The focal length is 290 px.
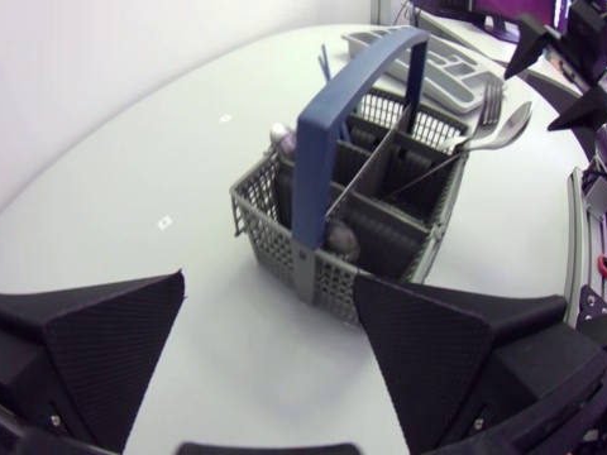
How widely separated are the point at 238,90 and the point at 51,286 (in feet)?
1.630

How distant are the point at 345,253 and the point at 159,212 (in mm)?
266

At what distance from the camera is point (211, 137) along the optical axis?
437 mm

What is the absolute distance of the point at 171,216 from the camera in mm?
345

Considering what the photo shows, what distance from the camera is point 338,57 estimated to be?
616 mm

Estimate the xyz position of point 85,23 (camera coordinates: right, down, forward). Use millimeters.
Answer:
(-423, -406, 333)

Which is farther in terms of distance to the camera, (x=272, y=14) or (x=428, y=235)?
(x=272, y=14)

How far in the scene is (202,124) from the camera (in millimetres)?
461

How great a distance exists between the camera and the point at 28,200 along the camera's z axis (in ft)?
1.209

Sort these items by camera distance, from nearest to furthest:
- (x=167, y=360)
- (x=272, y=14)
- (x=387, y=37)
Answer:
(x=387, y=37) → (x=167, y=360) → (x=272, y=14)

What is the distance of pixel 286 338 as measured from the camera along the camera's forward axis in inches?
10.28

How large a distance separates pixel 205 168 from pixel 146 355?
1.180ft

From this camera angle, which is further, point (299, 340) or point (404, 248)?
point (299, 340)

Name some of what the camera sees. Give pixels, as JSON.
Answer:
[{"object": "fork", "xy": [496, 108]}]

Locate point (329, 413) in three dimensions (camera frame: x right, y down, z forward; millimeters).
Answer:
(28, 168, 219)

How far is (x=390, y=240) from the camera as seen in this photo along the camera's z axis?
224 millimetres

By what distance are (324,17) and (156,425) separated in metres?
1.269

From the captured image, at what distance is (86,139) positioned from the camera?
1.524 feet
